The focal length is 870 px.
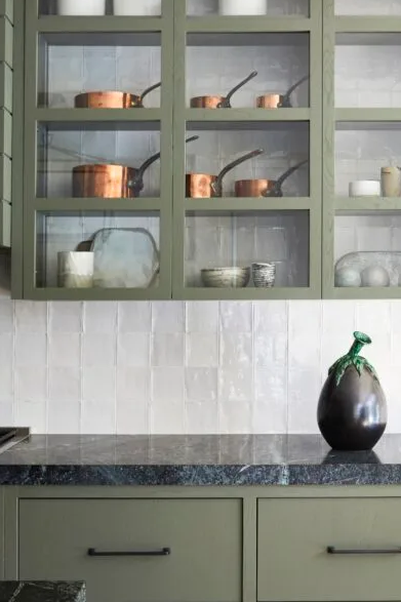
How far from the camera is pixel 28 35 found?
9.17ft

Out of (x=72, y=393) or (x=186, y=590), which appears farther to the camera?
(x=72, y=393)

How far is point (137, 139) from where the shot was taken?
2.82 m

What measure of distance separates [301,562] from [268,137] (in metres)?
1.31

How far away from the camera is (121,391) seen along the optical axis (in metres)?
3.11

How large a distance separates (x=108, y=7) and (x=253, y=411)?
145cm

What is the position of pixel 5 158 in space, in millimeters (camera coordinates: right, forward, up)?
(-607, 2732, 444)

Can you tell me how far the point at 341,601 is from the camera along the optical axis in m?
2.47

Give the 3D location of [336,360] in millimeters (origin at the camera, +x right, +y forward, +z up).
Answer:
(458, 2925, -200)

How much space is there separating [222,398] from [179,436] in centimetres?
20

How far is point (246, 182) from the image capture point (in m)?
2.80

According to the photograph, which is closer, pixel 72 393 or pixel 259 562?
pixel 259 562

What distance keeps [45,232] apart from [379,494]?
131 centimetres

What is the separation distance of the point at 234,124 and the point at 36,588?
185cm

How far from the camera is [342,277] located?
279 centimetres

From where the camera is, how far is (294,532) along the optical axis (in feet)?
8.11

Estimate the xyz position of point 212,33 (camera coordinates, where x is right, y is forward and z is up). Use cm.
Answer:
(4, 281, 86)

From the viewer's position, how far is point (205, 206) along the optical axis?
2.79m

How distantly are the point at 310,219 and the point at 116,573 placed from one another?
1221 millimetres

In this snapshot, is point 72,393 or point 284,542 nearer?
point 284,542

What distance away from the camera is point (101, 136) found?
2.83 meters
